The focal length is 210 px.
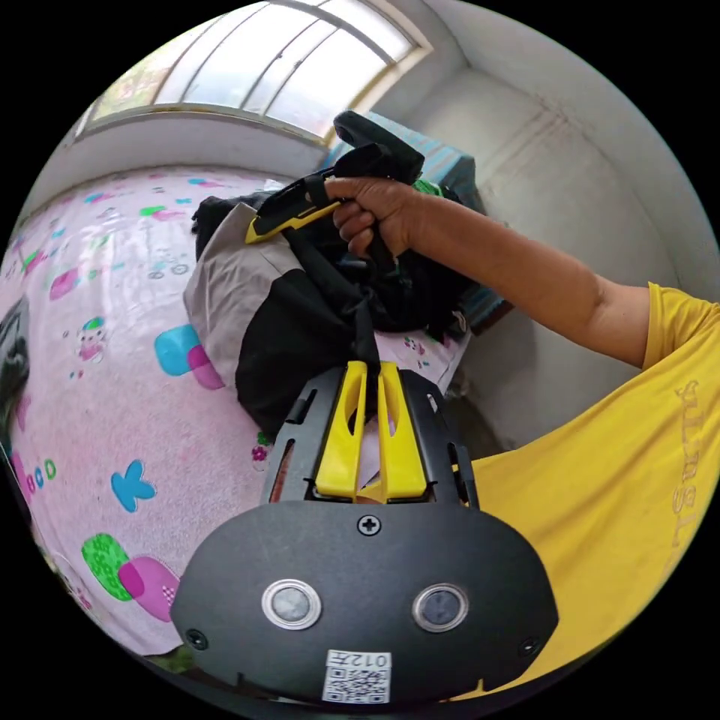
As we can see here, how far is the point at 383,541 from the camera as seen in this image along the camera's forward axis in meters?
0.04

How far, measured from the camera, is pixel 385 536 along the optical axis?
4.4 cm

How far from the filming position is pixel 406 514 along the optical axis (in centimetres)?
4.9

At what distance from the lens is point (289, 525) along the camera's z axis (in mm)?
45

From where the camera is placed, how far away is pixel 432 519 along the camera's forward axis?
0.05m

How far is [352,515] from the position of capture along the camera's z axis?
0.05 metres
